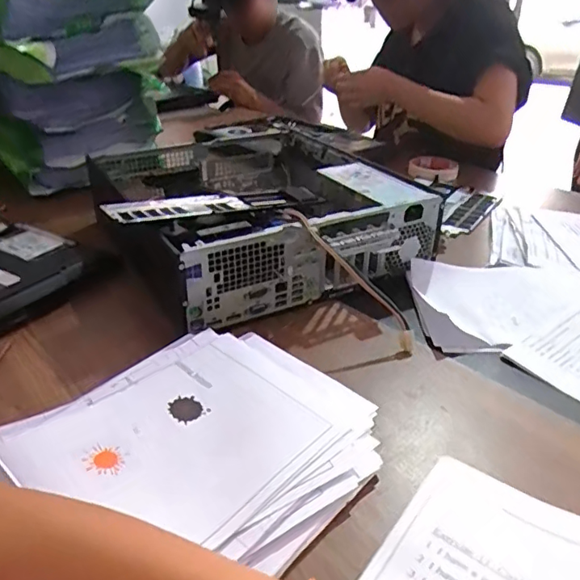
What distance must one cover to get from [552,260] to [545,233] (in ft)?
0.282

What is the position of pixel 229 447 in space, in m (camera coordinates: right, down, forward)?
(-0.044, 0.113, 0.388)

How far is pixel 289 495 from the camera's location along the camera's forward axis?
0.358 m

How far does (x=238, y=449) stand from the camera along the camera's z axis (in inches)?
15.23

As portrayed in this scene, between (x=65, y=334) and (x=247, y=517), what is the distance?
1.135ft

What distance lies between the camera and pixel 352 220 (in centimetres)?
58.8

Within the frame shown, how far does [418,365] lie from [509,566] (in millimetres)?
206

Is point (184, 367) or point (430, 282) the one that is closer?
point (184, 367)

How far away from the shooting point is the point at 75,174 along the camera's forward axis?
0.885 metres

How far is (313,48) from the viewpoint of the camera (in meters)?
1.592

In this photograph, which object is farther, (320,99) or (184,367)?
(320,99)

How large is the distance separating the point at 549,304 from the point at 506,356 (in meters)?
0.112

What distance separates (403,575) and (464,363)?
236 millimetres

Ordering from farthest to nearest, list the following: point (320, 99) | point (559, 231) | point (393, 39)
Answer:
point (320, 99) → point (393, 39) → point (559, 231)

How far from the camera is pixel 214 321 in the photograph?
1.812ft

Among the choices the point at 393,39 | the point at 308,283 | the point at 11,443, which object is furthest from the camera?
the point at 393,39

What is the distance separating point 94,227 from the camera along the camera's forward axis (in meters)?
0.797

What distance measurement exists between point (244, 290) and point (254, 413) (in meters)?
0.166

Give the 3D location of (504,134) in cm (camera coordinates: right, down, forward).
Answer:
(40.4, -29.3, 101.9)

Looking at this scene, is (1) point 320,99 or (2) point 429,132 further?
(1) point 320,99

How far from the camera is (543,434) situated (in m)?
0.449

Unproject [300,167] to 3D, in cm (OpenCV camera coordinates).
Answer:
(1.6, -19.9, 87.9)

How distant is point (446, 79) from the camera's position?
116.7cm
